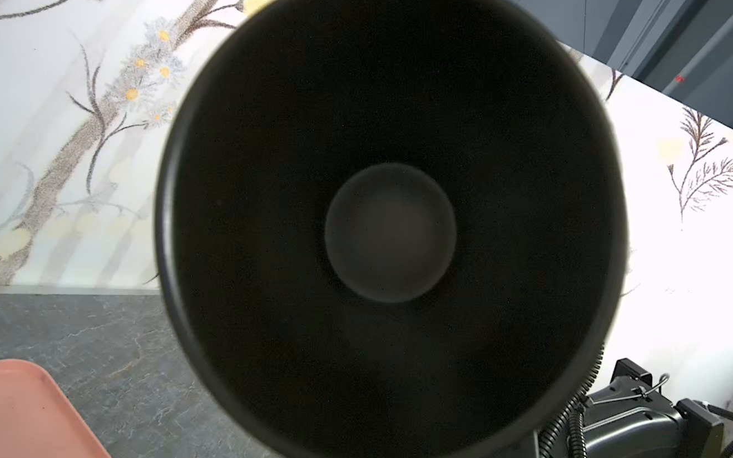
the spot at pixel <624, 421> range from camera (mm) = 303
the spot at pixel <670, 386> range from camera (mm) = 660
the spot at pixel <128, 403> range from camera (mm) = 536
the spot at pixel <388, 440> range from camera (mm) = 72
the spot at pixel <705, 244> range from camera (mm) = 673
